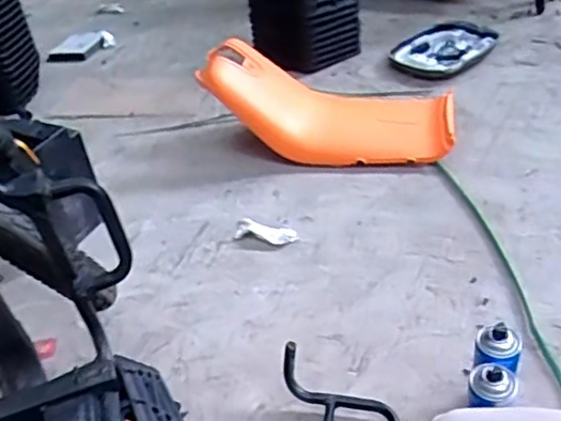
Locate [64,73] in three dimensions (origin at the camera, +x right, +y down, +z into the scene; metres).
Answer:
(-0.648, -0.412, 1.914)

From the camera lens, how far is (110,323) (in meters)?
1.216

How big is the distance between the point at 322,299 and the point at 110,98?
3.234 ft

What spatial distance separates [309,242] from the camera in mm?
1333

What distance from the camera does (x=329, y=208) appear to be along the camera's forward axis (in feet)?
4.570

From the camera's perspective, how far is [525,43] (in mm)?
1724

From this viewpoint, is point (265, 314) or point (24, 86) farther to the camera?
point (24, 86)

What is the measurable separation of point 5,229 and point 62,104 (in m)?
1.116

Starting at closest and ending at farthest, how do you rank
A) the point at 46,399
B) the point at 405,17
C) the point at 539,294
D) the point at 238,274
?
the point at 46,399 → the point at 539,294 → the point at 238,274 → the point at 405,17

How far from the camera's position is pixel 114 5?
2171mm

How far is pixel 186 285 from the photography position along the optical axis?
1.286 meters

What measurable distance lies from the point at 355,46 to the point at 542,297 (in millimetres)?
881

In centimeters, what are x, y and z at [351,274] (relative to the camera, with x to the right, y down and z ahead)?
(14.2, 12.8, 126.0)

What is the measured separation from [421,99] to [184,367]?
2.962 feet

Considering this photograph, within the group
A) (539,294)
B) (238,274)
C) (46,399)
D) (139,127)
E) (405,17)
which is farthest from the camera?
(405,17)

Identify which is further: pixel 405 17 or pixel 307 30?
pixel 405 17

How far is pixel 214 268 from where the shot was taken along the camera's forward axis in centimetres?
130.9

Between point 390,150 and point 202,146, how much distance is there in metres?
0.481

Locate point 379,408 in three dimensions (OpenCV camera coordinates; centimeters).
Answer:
(15.9, 31.7, 99.8)

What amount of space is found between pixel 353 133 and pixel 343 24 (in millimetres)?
362

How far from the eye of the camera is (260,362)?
1.122m

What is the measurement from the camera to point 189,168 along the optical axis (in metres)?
1.556

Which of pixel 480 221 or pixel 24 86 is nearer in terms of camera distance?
pixel 480 221
